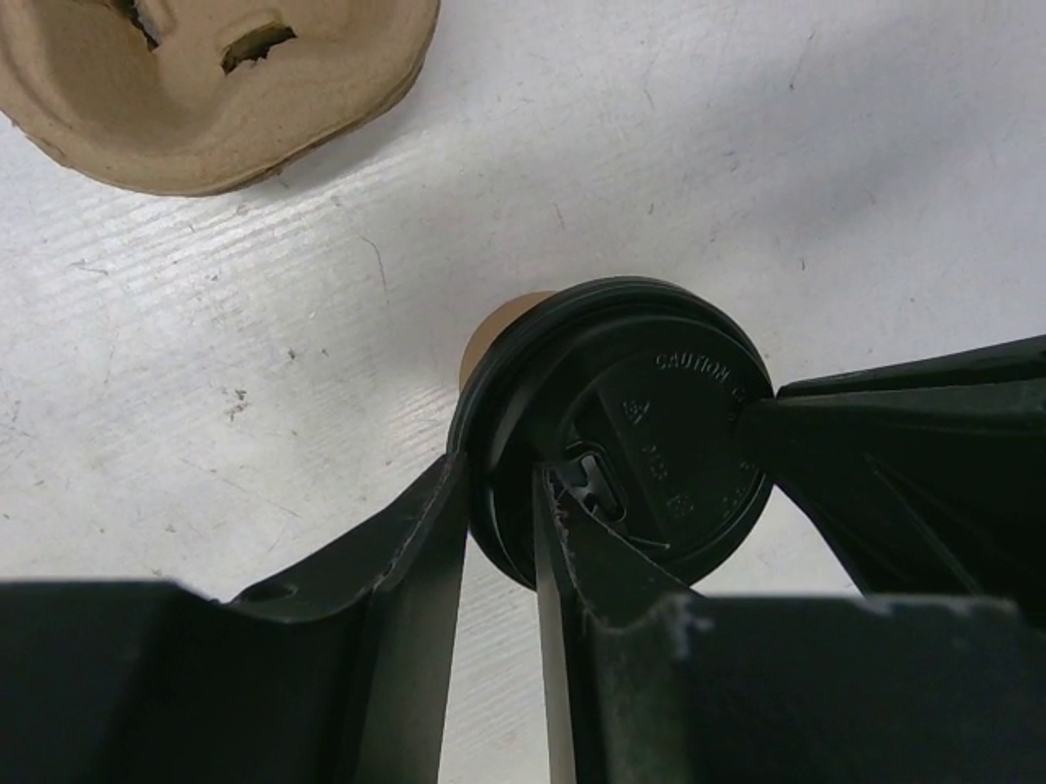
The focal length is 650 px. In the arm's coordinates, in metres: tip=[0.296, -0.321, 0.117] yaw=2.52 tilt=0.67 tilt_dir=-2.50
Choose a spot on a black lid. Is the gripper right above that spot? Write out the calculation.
Black lid: pixel (618, 384)
Going straight down, the gripper lands at: (498, 473)
Gap right in the picture ≈ 0.028 m
Gap up in the picture ≈ 0.020 m
Picture right, in the arm's axes = (cos(yaw), sin(yaw)) = (cos(2.52), sin(2.52)) = (-0.813, 0.582)
Picture up, in the arm's axes = (-sin(yaw), cos(yaw)) = (-0.582, -0.813)
Move = gap right × picture right + gap up × picture up = 0.028 × (-0.813, 0.582) + 0.020 × (-0.582, -0.813) = (-0.034, 0.000) m
New position = tip + move = (0.296, -0.321) + (-0.034, 0.000) = (0.262, -0.321) m
Length of the move = √((-0.034)² + 0.000²) = 0.034 m
Lined up (within 0.02 m)? 0.034 ≥ 0.02, so no
